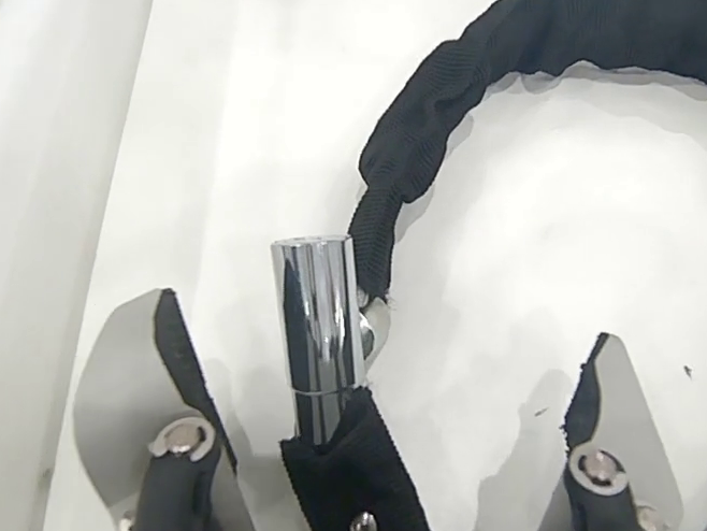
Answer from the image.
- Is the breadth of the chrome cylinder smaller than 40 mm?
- Yep
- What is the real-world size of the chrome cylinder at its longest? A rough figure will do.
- Somewhere around 44 mm.
